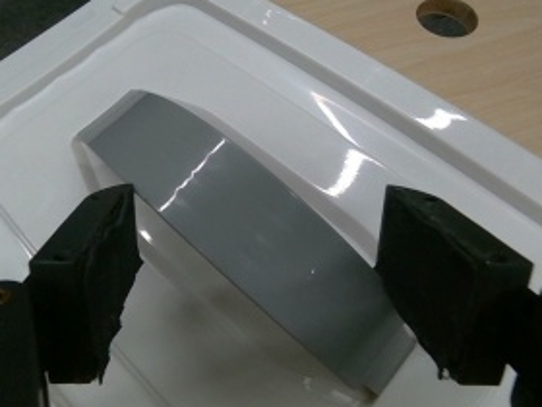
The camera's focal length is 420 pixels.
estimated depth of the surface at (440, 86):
0.34 meters.
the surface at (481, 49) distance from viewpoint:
0.36 meters.
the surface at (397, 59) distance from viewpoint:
0.35 meters.
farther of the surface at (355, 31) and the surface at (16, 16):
The surface at (16, 16).
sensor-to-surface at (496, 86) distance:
0.34 meters.
